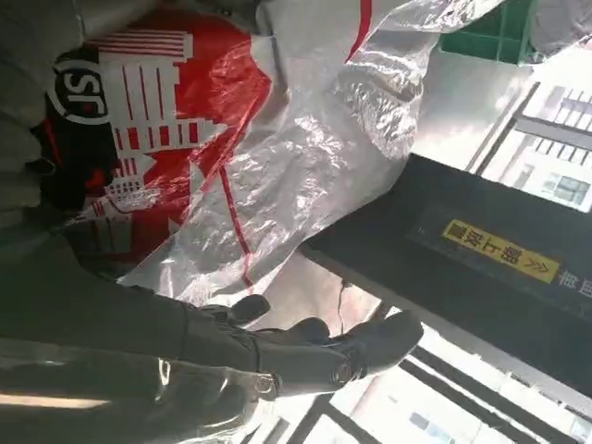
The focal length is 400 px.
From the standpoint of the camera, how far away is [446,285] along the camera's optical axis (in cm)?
32.2

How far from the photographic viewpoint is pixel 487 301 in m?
0.305

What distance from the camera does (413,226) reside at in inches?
14.19

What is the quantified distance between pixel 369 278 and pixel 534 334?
131mm

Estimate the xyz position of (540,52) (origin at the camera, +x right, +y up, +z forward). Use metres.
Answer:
(0.298, 0.207, 0.471)

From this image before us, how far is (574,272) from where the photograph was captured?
29.7 centimetres

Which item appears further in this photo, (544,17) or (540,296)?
(544,17)

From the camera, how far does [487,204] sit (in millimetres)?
350

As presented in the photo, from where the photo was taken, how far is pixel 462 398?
2.430 meters

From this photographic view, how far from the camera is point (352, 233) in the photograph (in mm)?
373

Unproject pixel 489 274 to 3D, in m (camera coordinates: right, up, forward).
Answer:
(0.157, -0.042, 0.316)

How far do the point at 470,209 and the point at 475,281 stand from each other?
0.070 meters

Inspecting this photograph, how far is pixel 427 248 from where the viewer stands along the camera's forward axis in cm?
34.4

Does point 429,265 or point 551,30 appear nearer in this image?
point 429,265

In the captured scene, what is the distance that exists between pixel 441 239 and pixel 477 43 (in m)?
0.285

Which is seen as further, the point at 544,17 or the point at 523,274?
the point at 544,17

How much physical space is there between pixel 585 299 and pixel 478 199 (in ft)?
0.383

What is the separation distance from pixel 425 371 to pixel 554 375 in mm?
2534

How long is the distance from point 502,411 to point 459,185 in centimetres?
251.8

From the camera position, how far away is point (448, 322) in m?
0.307

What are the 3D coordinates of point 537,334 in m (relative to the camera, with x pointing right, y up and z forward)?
(0.177, -0.082, 0.282)
